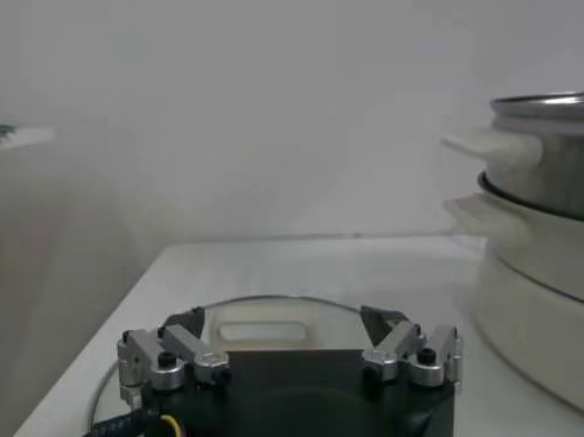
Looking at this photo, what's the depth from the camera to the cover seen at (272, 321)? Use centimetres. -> Around 32 centimetres.
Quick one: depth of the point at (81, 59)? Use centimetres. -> Roughly 59 centimetres from the viewpoint.
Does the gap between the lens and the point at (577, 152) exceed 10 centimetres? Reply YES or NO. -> YES
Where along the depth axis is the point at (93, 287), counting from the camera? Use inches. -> 28 inches, roughly.
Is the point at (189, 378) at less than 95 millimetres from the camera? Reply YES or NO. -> NO
